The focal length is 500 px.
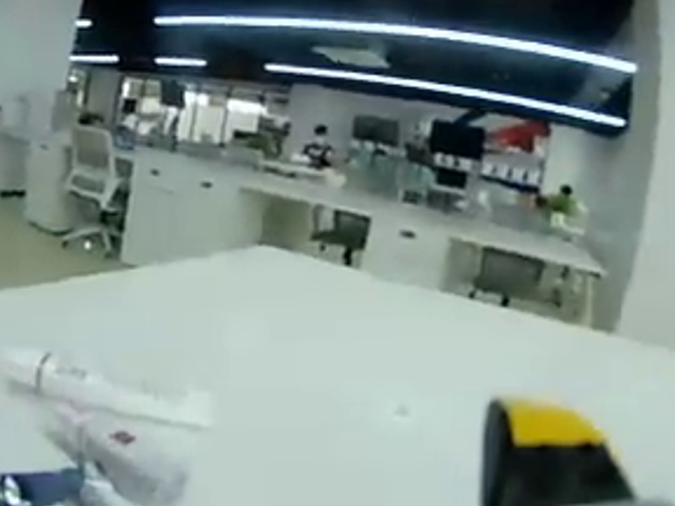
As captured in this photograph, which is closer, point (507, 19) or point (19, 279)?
point (19, 279)

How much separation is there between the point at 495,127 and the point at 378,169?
1304mm

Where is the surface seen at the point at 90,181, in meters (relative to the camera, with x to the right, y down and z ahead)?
(-1.713, -0.485, 3.101)

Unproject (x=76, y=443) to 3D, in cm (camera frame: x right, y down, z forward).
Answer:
(-17.2, 14.0, 29.0)

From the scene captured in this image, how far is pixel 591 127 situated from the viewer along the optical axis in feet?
14.22

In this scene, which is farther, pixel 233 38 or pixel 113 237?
pixel 233 38

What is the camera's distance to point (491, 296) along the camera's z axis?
3.06 metres

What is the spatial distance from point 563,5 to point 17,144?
5020 mm

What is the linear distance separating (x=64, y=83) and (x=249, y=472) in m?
4.97

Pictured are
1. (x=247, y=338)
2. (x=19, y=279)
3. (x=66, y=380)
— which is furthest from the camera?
(x=19, y=279)

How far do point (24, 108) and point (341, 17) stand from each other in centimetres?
312.8

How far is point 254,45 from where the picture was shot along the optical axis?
460.2cm

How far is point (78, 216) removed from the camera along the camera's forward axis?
3.30m

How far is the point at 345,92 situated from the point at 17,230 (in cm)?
333.2

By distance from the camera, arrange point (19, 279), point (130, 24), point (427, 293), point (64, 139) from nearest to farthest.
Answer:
point (427, 293) < point (19, 279) < point (64, 139) < point (130, 24)

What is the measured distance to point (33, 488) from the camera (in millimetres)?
240

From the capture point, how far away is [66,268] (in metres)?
2.69

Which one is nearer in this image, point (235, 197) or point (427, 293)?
point (427, 293)

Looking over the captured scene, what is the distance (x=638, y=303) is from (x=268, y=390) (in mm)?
2441

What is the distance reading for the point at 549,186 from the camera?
177.57 inches

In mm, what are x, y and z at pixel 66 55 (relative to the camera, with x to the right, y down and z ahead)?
(-2645, -1976, 4083)

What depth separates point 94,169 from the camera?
122.22 inches

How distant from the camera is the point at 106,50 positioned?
4.55 metres
